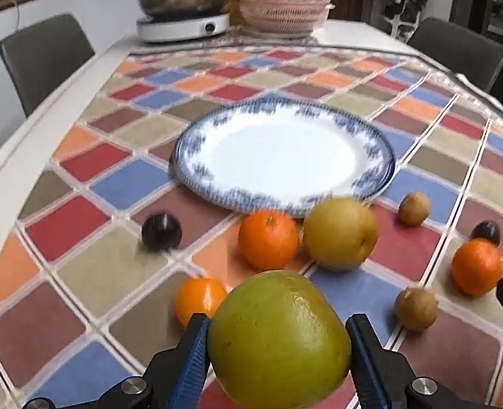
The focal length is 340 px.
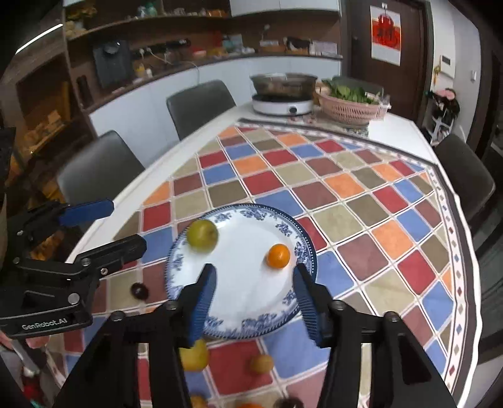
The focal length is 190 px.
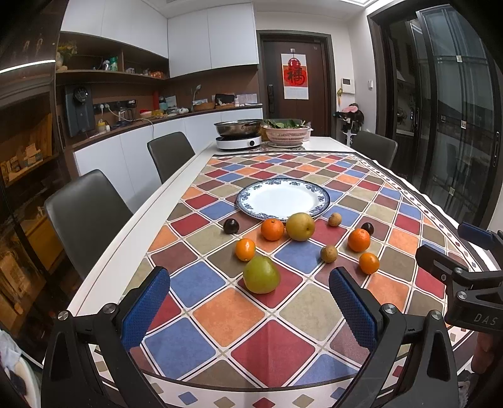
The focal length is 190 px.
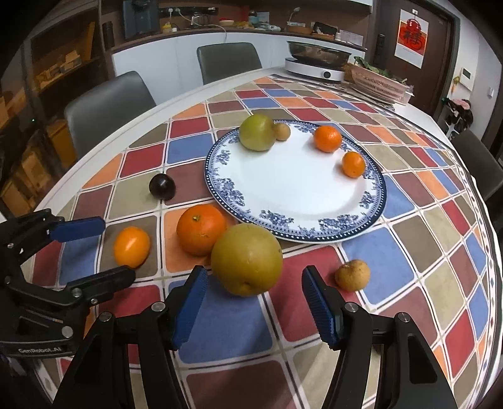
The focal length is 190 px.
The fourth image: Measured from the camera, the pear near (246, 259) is 10.9 cm away.
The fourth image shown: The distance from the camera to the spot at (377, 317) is 7.0 cm.
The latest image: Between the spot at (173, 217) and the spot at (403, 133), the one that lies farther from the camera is the spot at (403, 133).
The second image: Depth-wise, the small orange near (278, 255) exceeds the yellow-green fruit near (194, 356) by 9.2 cm.
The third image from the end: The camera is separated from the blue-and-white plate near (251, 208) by 32.6 cm.
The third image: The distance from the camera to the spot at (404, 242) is 28.0 cm.
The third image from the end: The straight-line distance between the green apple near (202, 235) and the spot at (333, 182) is 27.7 cm.
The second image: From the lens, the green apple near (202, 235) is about 26.3 cm away.
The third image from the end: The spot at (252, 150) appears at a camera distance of 48.3 cm.
